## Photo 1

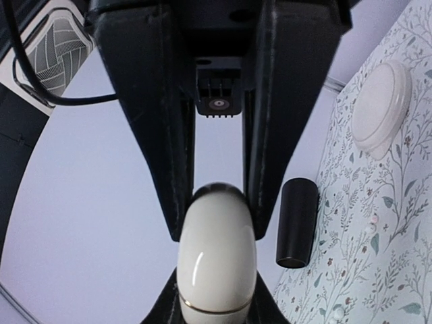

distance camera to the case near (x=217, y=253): 55mm
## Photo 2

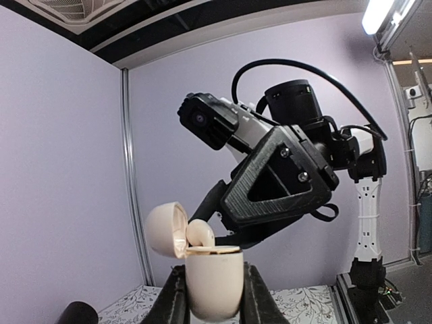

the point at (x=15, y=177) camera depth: 433mm
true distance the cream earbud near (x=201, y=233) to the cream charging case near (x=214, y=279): 34mm
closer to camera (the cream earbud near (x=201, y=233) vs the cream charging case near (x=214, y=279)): the cream charging case
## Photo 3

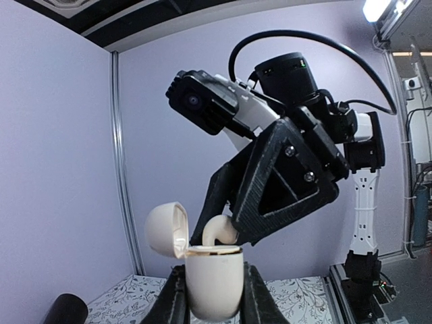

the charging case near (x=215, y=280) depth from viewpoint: 69mm
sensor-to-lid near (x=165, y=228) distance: 77mm
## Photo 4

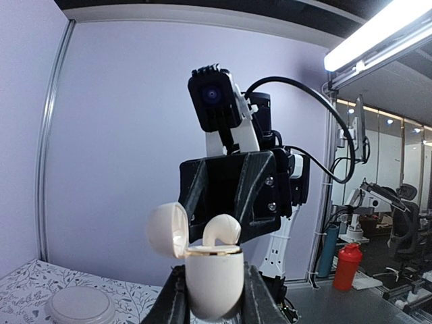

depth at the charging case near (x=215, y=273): 70mm
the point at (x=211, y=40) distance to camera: 745mm
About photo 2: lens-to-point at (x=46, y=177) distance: 531mm
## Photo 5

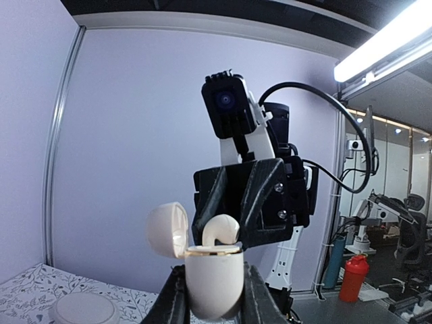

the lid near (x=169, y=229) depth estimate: 81mm
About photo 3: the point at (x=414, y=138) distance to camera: 545mm
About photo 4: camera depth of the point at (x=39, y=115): 645mm
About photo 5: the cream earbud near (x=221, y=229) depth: 112mm
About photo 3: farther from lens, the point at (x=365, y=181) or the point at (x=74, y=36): the point at (x=74, y=36)
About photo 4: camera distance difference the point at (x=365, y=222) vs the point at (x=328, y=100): 2699mm
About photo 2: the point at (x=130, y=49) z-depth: 2007mm
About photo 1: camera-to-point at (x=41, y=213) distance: 635mm
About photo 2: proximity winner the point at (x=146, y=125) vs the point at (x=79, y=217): the point at (x=79, y=217)
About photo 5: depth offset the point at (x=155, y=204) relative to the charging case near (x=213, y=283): 649mm
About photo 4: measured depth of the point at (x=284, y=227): 513mm
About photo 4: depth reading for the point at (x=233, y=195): 200mm
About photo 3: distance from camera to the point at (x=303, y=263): 676mm
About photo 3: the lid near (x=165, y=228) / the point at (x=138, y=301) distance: 710mm
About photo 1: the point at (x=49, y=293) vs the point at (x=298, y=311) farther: the point at (x=49, y=293)
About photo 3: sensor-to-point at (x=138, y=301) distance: 602mm
